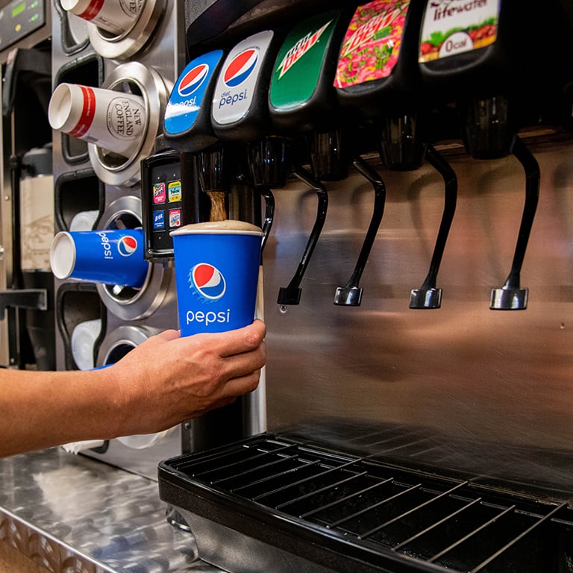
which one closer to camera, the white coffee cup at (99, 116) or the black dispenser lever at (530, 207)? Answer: the black dispenser lever
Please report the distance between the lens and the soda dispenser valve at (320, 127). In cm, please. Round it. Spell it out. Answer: eighty-six centimetres
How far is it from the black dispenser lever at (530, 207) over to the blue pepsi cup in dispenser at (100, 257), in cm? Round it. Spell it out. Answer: fifty-seven centimetres
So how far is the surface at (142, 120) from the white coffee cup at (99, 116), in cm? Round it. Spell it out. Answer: six centimetres
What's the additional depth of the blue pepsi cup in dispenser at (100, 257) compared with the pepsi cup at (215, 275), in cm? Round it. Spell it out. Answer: thirty centimetres
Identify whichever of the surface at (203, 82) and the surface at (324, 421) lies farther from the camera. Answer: the surface at (324, 421)
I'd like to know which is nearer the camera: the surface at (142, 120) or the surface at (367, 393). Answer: the surface at (367, 393)
